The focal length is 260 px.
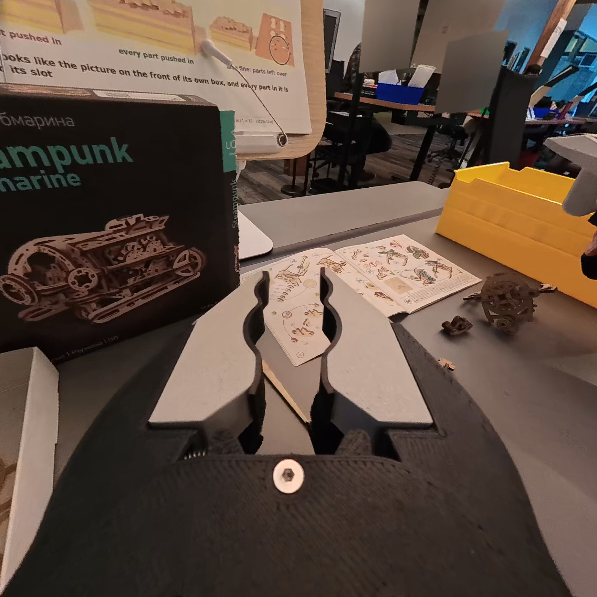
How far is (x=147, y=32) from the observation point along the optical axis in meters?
0.193

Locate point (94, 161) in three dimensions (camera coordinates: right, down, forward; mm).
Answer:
(-112, -75, 141)

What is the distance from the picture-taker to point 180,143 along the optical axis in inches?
6.31

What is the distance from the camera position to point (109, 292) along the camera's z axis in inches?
7.49

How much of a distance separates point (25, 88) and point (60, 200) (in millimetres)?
51

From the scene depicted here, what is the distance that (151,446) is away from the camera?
59 mm

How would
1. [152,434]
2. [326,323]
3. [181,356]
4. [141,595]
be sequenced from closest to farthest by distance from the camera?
[141,595] < [152,434] < [181,356] < [326,323]

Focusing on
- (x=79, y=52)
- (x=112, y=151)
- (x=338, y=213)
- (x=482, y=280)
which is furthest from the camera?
(x=338, y=213)

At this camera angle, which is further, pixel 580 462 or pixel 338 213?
pixel 338 213

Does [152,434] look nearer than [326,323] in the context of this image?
Yes

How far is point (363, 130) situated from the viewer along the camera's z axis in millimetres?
2268

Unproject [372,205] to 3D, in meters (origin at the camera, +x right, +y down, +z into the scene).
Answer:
(0.154, -0.194, 0.542)

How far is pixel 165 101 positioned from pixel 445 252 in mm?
413

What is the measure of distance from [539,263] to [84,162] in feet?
1.663

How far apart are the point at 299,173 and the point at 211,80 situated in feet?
10.125

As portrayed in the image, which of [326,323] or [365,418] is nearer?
[365,418]

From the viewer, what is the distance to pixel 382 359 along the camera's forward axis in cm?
8.0

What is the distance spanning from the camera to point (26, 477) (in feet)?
0.417

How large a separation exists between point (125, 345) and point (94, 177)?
137 mm

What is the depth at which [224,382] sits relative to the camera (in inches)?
2.89

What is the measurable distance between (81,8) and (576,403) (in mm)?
484

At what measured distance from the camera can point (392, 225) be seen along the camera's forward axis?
47.8 cm

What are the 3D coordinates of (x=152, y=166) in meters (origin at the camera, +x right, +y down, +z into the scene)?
(-0.090, -0.082, 0.159)
